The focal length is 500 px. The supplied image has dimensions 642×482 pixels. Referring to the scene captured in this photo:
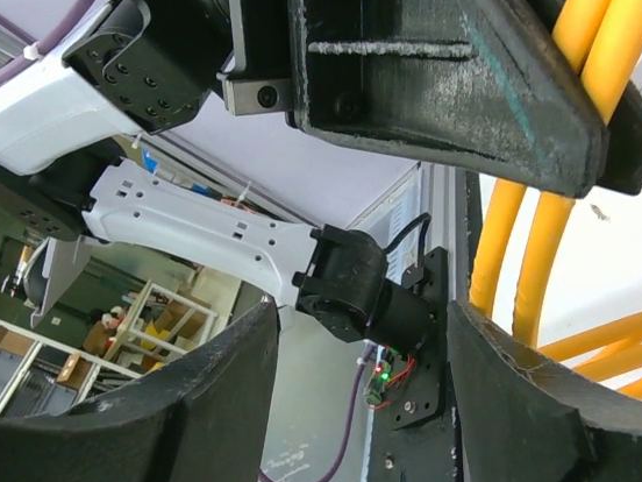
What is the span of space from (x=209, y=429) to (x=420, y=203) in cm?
60.9

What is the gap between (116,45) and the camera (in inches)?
9.68

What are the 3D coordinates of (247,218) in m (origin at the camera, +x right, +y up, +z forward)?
(-0.064, 0.020, 0.453)

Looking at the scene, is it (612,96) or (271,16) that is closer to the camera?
(612,96)

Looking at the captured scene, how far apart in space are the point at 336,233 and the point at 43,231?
25.2cm

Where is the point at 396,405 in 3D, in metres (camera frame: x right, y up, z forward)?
(0.073, -0.157, 0.472)

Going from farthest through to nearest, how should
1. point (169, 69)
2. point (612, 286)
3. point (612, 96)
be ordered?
point (612, 286) > point (169, 69) > point (612, 96)

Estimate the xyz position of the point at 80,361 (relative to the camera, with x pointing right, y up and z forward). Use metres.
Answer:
(-1.682, -0.853, 3.684)

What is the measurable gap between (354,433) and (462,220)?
0.261 meters

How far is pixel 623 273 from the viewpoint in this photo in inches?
13.19

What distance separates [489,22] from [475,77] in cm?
1.1

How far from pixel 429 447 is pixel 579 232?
0.218 meters

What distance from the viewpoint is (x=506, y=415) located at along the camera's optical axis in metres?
0.085

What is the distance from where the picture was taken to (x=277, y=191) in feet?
2.729

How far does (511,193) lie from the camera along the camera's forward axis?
0.368ft

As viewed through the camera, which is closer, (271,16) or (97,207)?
(271,16)

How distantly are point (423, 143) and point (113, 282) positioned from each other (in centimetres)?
502.9

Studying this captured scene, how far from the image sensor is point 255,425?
0.117 m

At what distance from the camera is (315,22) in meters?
0.128

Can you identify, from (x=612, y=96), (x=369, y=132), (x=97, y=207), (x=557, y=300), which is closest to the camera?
(x=612, y=96)

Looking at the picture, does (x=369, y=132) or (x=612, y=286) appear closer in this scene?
(x=369, y=132)

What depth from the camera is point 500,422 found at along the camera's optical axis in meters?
0.088

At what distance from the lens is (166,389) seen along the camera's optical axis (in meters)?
0.085
